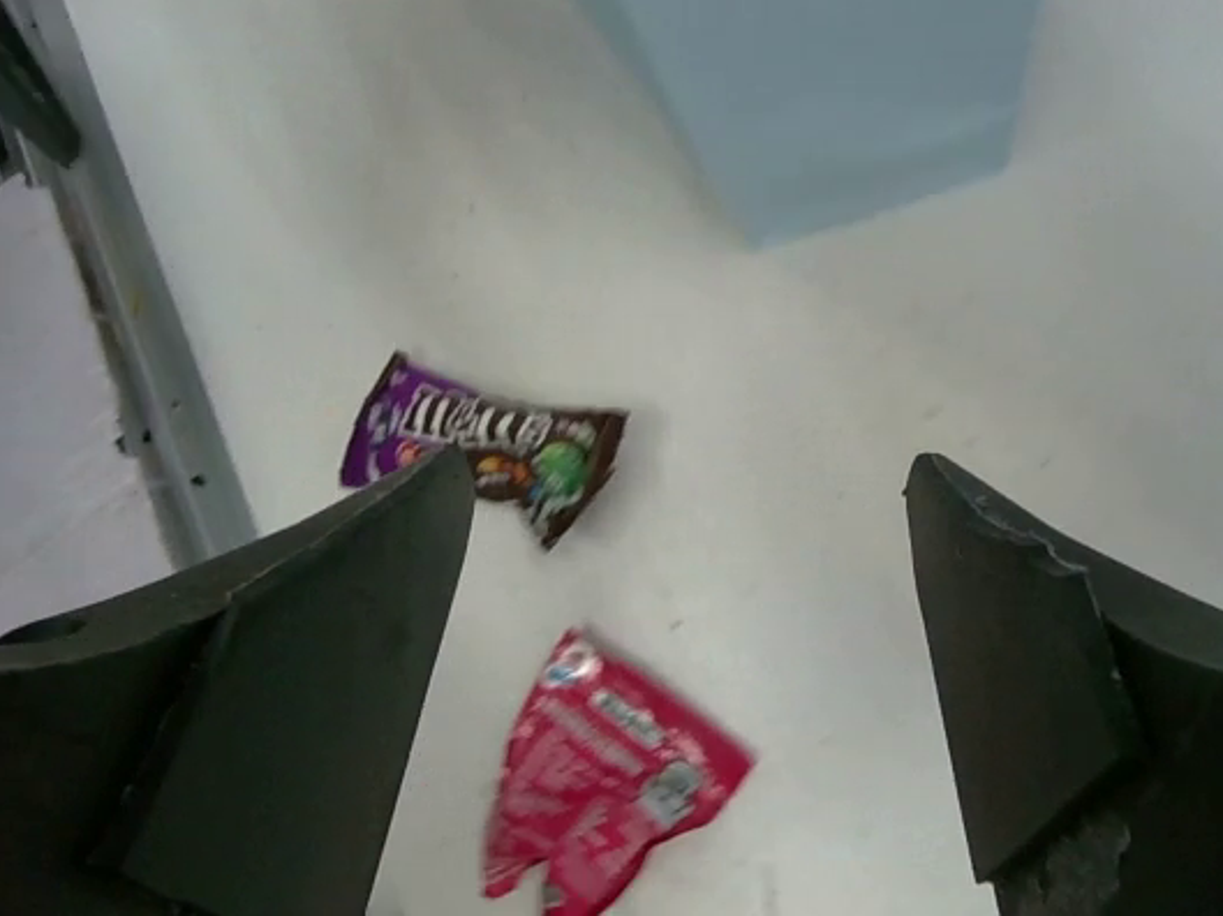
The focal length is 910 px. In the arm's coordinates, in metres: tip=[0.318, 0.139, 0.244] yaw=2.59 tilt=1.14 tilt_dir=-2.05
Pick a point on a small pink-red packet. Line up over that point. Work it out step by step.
Small pink-red packet: at (616, 771)
Where the gripper would land: (795, 552)
Offset right in the image ≈ -0.070 m
Offset up in the image ≈ -0.083 m
Image right, in the arm's axes = (cos(yaw), sin(yaw)) = (cos(2.59), sin(2.59)) = (-0.852, 0.524)
Image up, in the arm's axes = (-sin(yaw), cos(yaw)) = (-0.524, -0.852)
Move = offset right * image right + offset up * image up = -0.070 * (-0.852, 0.524) + (-0.083) * (-0.524, -0.852) = (0.103, 0.034) m
New position = tip + move = (0.318, 0.139) + (0.103, 0.034) = (0.421, 0.173) m
Distance to move = sqrt(0.103^2 + 0.034^2) = 0.108 m
Lined up before the move (within 0.02 m)? 0.108 >= 0.02, so no
